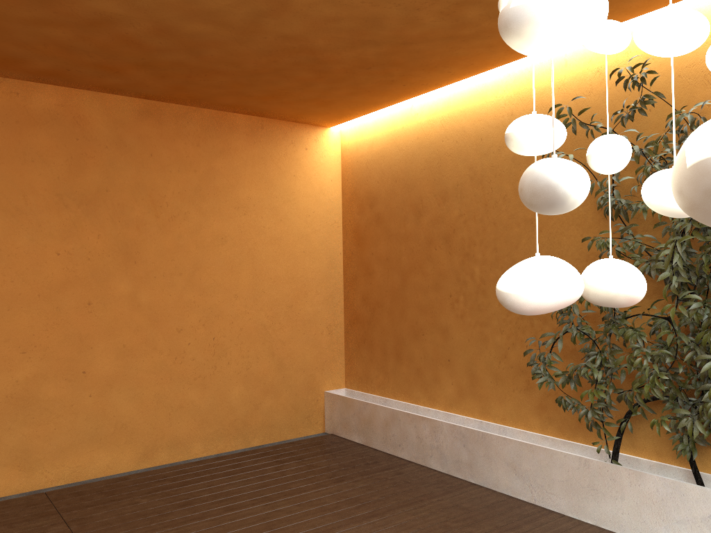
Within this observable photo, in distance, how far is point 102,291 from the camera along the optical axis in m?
4.81

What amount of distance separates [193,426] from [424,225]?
102 inches

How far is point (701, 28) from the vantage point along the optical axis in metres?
0.72

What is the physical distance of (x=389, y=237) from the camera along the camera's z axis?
5594 millimetres

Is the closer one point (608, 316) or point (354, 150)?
point (608, 316)

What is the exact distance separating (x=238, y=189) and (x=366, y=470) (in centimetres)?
265

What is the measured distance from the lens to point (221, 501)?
13.7ft

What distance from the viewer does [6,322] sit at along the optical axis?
441 cm

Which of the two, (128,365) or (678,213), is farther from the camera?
(128,365)

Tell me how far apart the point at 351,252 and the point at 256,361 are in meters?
1.40

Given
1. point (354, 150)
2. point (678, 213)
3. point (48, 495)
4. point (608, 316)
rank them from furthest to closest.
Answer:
point (354, 150) > point (48, 495) > point (608, 316) > point (678, 213)

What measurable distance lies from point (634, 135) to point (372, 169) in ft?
8.44

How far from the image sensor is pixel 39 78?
4.46m

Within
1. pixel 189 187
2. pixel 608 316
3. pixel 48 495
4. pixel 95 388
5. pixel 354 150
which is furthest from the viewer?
pixel 354 150

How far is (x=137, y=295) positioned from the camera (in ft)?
16.3

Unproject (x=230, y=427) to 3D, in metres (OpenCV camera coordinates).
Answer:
(-1.10, 1.42, 5.42)

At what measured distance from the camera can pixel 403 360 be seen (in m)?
5.45

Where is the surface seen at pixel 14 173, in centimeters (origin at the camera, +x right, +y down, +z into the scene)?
(-247, -68, 446)

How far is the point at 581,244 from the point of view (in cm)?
402

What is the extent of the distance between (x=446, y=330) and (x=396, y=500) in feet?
4.78

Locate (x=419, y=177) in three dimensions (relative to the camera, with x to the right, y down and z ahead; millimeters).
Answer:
(549, -762, 5261)

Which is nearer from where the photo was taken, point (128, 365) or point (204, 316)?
point (128, 365)

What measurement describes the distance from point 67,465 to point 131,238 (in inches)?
70.4
